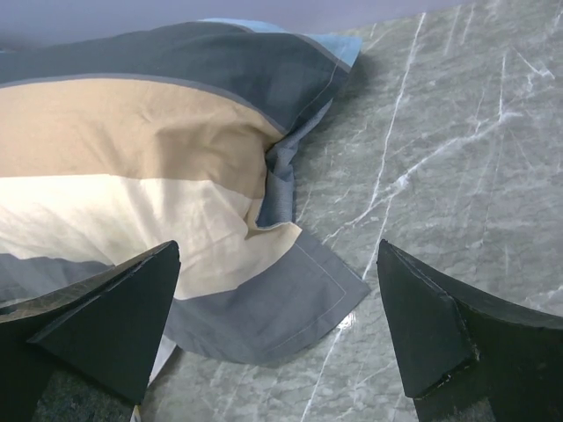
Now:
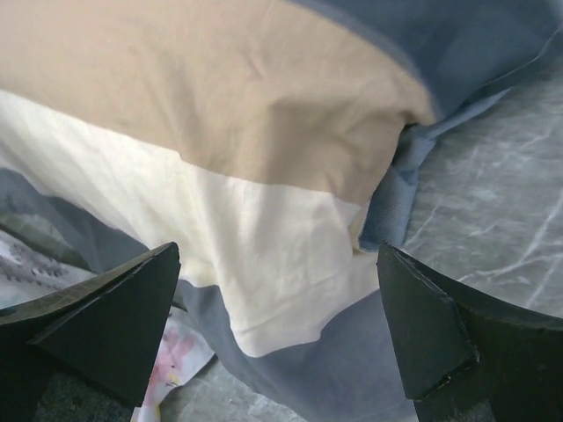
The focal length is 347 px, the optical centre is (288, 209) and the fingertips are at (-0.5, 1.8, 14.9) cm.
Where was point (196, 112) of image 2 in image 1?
[115, 148]
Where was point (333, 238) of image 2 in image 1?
[222, 210]
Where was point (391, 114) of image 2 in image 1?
[237, 128]
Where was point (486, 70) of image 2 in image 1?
[297, 95]
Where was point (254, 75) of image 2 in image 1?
[145, 121]
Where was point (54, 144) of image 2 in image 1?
[29, 200]
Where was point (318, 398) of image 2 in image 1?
[242, 326]
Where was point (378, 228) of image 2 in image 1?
[272, 214]
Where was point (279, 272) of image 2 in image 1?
[187, 234]
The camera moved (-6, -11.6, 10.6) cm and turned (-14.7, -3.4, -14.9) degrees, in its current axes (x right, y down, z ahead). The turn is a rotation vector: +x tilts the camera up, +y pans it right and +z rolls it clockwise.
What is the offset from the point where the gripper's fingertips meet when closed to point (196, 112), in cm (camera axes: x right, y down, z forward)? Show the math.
In image 1: (115, 148)
Lens distortion: small
Without the rotation = (115, 148) rotated by (14.7, 3.4, 14.9) degrees = (159, 9)
Parallax in y = 9 - 112 = -103 px
Pixels from centre = 9 - 209 = -200 px
Depth = (focal length × move down - pixels from centre × move ahead) / parallax = (347 × (-11.6) - (-200) × 10.6) / (-103) = (-4025.2 - (-2120)) / (-103) = -1905.2 / (-103) = 18.5 cm
Right of the camera = (x - centre x) × depth / focal length = (196 - 288) × 18.5 / 347 = -4.9 cm
Down from the camera = (y - centre y) × depth / focal length = (112 - 209) × 18.5 / 347 = -5.2 cm
Offset = (right, down, depth) - fingertips = (-4.9, -5.2, 18.5) - (-0.5, 1.8, 14.9) = (-4.4, -7.0, 3.6) cm
Between the fingers? no
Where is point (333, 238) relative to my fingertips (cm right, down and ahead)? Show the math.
In image 1: (222, 210)
Lens distortion: small
Without the rotation = (222, 210) rotated by (14.7, 3.4, 14.9) degrees = (255, 105)
Parallax in y = 105 - 238 = -133 px
Pixels from centre = 105 - 209 = -104 px
Depth = (focal length × move down - pixels from centre × move ahead) / parallax = (347 × (-11.6) - (-104) × 10.6) / (-133) = (-4025.2 - (-1102.4)) / (-133) = -2922.8 / (-133) = 22.0 cm
Right of the camera = (x - centre x) × depth / focal length = (333 - 288) × 22.0 / 347 = 2.9 cm
Down from the camera = (y - centre y) × depth / focal length = (238 - 209) × 22.0 / 347 = 1.8 cm
Offset = (right, down, depth) - fingertips = (2.9, 1.8, 22.0) - (-0.5, 1.8, 14.9) = (3.4, 0.0, 7.1) cm
Between the fingers? no
